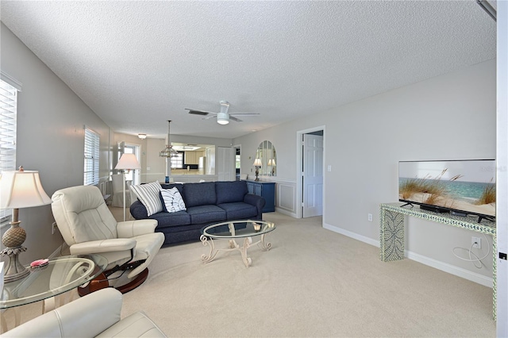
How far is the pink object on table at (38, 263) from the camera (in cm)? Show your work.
Edge pixels: (30, 264), (48, 261)
True size ≈ 13.7 cm
Apparent size = √((48 − 30)² + (264 − 261)²) = 18 px
Focal length ≈ 220 px
Depth = focal length × true size / apparent size = 220 × 13.7 / 18 = 167.4 cm
